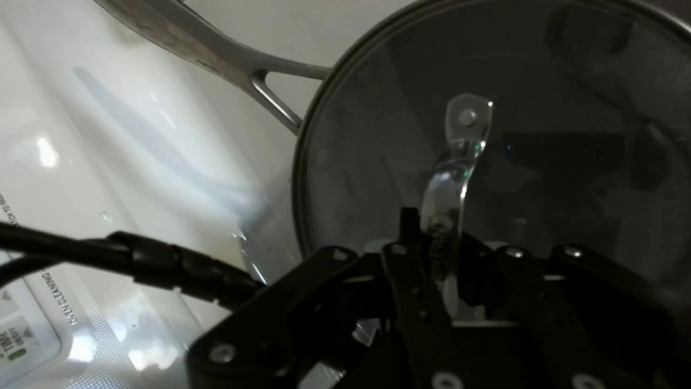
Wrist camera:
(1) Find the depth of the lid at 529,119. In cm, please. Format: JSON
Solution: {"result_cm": 17.7}
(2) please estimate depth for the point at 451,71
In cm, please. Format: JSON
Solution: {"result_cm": 18.0}
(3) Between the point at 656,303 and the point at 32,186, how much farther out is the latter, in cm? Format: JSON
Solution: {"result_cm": 11.1}
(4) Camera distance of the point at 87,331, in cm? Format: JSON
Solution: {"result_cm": 19.7}
